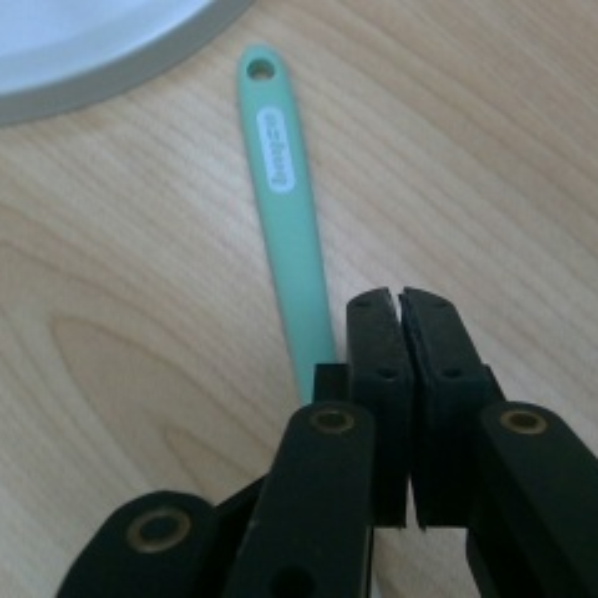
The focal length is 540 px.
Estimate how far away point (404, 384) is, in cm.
7.7
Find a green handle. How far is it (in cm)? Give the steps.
Position in the image: (267, 115)
Endpoints: (262, 228), (316, 217)
Span in the image = sqrt((316 - 262)**2 + (228 - 217)**2) = 55 px
True span ~ 1.4 cm
Depth = focal length * true span / span in the image = 540 * 1.4 / 55 = 13.7 cm
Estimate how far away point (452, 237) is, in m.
0.147
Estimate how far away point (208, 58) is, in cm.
15.2
